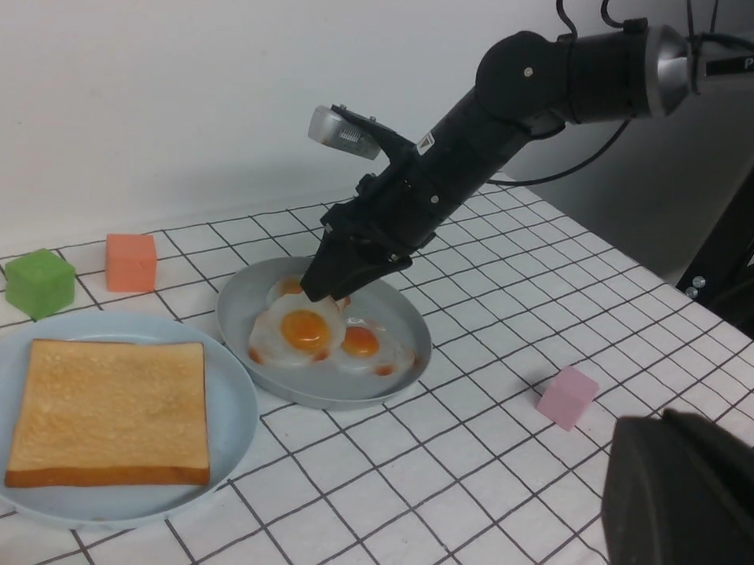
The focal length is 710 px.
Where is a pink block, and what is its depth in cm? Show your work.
Position in the image: (572, 389)
Edge pixels: (551, 419), (583, 374)
Span in the image = √((583 − 551)² + (419 − 374)²) = 55 px
Physical span ≈ 5.2 cm
Depth = focal length × physical span ÷ span in the image = 710 × 5.2 ÷ 55 = 67.1 cm
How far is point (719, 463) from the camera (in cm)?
10.0
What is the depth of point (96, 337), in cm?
55.8
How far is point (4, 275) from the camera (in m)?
0.596
